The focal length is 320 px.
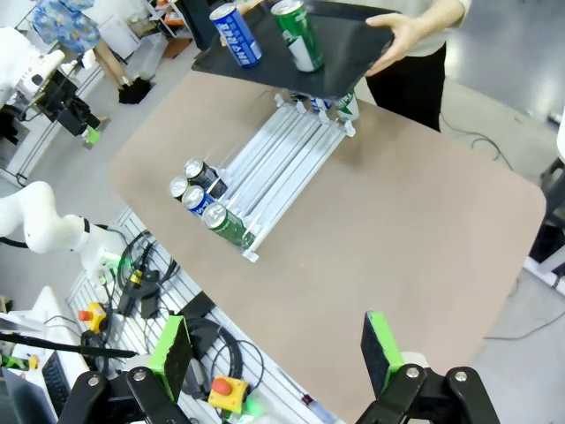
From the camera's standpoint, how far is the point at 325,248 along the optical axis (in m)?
0.639

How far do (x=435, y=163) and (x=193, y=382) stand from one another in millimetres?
768

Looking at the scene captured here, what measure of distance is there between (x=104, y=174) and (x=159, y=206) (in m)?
2.157

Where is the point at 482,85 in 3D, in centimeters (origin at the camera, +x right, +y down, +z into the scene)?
(124.7, -84.7, 162.1)

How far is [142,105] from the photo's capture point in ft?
9.133

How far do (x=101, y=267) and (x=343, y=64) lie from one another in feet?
3.100

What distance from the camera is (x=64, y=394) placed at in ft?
2.661

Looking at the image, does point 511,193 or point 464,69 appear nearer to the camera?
point 511,193

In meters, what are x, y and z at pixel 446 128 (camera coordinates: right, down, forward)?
(0.913, -0.515, 1.599)

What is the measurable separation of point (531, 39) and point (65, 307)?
3281 mm

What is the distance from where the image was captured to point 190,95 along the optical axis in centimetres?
101.9

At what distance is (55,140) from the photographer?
342.4cm

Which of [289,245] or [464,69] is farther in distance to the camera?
[464,69]

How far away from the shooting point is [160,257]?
3.194 feet

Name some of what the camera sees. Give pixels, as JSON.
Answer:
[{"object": "clear three-lane can rack", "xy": [280, 155]}]

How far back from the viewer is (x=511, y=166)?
1.385 meters

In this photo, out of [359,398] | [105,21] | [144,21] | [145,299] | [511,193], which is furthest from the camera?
[144,21]

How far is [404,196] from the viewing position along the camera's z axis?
621 mm
